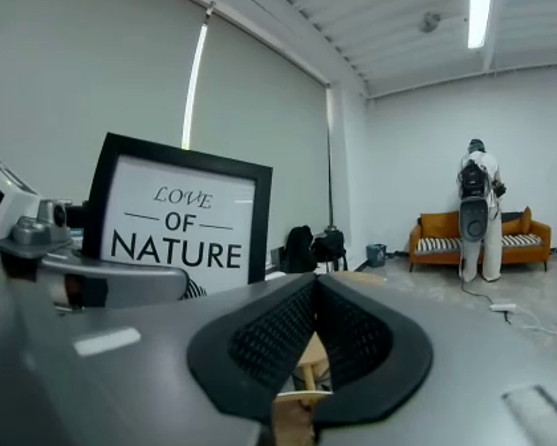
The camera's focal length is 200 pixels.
1. Say the depth of the spot at pixel (334, 162). Use centimetres. Digits only.
236
2. Who is nearer to the camera, the spot at pixel (291, 195) or the spot at pixel (248, 232)?
spot at pixel (248, 232)
3. What's the range from the camera to the person at (475, 194)? Use centimetres. Digits only.
141
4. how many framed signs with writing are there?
just one
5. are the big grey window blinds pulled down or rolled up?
the blinds are pulled down.
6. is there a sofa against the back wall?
yes, there is
